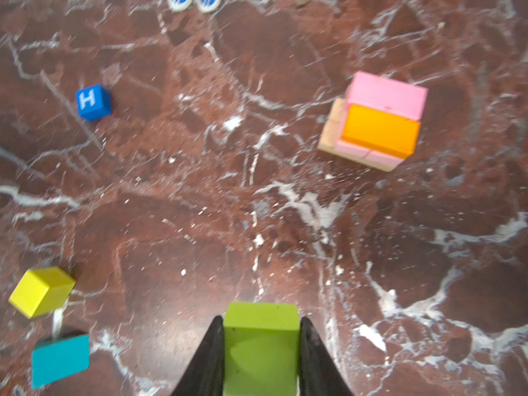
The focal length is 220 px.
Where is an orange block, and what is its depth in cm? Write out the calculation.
Location: (375, 129)
Edges: (346, 121), (416, 142)
Size in pixels = √((416 − 346)² + (142 − 121)²) = 73 px
Actual size ≈ 5.9 cm
Distance from the camera = focal length × actual size / size in pixels = 220 × 5.9 / 73 = 17.8 cm
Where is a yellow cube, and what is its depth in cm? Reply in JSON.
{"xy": [43, 289], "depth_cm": 20.9}
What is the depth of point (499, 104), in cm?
22.8
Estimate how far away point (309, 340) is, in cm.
7.8
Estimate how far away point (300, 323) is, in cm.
8.7
